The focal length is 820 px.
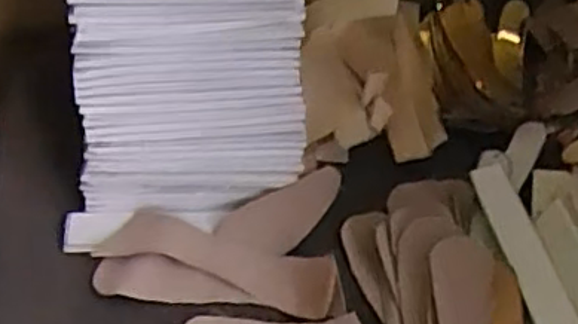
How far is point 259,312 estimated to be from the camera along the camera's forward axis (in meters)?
0.401

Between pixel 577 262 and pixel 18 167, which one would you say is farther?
pixel 18 167

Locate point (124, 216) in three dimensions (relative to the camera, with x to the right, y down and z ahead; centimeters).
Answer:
(-8.4, 2.7, 42.6)

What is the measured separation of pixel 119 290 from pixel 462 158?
0.196 m

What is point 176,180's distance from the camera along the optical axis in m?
0.420

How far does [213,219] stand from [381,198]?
0.091 meters

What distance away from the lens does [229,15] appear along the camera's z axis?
0.394 meters

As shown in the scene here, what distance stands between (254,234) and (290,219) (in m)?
0.020

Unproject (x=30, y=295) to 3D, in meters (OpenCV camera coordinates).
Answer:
(-0.120, 0.062, 0.395)

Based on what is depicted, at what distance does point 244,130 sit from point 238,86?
2.2 cm

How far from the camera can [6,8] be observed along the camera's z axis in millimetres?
509

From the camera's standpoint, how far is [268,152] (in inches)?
16.44

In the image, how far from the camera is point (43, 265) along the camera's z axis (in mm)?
409

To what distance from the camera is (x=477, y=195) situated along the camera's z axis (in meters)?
0.442

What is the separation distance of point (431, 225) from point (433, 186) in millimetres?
40

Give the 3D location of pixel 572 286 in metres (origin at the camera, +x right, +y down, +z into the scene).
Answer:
(0.134, 0.058, 0.386)

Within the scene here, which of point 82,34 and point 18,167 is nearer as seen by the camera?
point 82,34

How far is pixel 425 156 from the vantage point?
0.457m

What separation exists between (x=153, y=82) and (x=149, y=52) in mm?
15

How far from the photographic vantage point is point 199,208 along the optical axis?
0.430 metres
